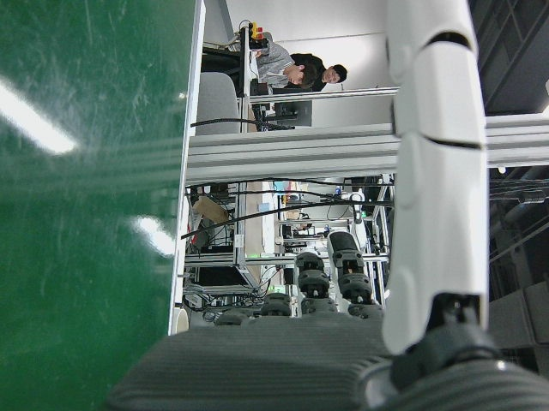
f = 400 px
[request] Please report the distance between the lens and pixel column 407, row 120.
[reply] 80 millimeters
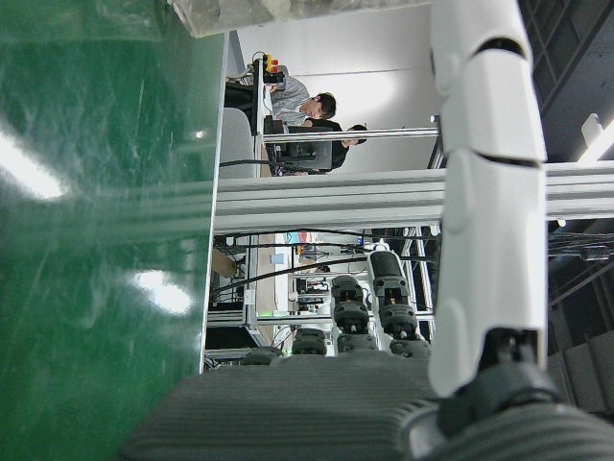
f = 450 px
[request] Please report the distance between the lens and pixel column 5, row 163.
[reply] 110 millimeters
